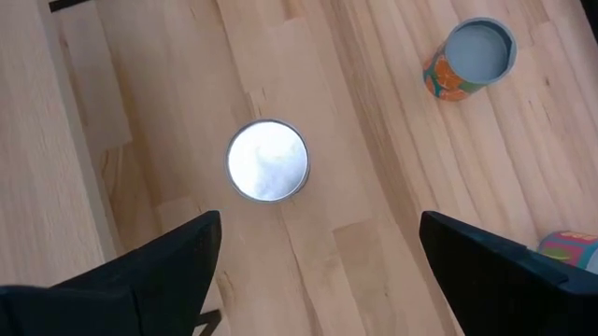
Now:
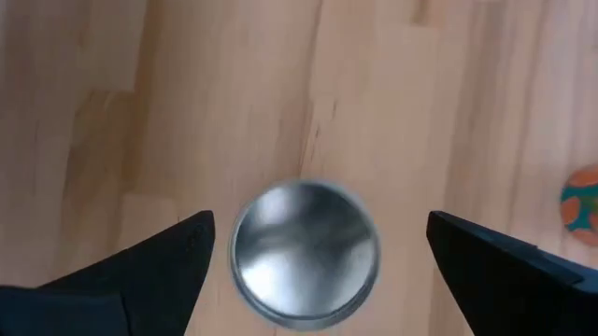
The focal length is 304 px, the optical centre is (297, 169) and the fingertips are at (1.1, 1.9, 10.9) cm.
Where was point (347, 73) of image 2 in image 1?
[261, 67]
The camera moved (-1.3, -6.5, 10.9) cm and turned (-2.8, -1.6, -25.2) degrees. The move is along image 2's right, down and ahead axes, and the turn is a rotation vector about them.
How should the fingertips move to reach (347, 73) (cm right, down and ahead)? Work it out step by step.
In image 1: (261, 67)
Lens distortion: small
Corrected for the turn = (261, 67) rotated by (2.8, 1.6, 25.2) degrees = (320, 47)
Parallax in x = 320 - 347 = -27 px
Pixels from centre = 320 - 297 = 23 px
Depth = (focal length * move right - pixels from centre * move ahead) / parallax = (304 * (-1.3) - 23 * 10.9) / (-27) = (-395.2 - 250.7) / (-27) = -645.9 / (-27) = 23.9 cm
Right of the camera = (x - centre x) * depth / focal length = (347 - 297) * 23.9 / 304 = 3.9 cm
Down from the camera = (y - centre y) * depth / focal length = (73 - 169) * 23.9 / 304 = -7.5 cm
From the fingertips = (right, down, depth) - fingertips = (3.9, -7.5, 23.9) - (1.1, 1.9, 10.9) = (2.8, -9.4, 13.0) cm
Would closing now pinch that exact spot? no
